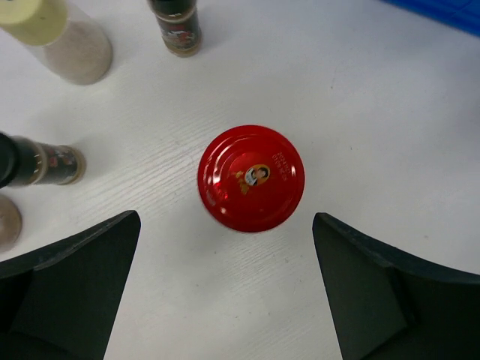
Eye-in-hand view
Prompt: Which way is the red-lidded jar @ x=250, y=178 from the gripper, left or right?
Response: right

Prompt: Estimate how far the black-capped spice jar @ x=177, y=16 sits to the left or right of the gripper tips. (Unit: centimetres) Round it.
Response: left: 4 cm

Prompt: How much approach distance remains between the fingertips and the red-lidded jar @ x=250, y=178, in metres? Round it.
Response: approximately 0.03 m

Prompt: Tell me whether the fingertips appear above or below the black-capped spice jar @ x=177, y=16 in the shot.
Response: below

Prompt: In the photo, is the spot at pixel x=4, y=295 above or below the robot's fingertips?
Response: below

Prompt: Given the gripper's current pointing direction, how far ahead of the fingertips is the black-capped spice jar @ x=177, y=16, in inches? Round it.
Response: approximately 6 in

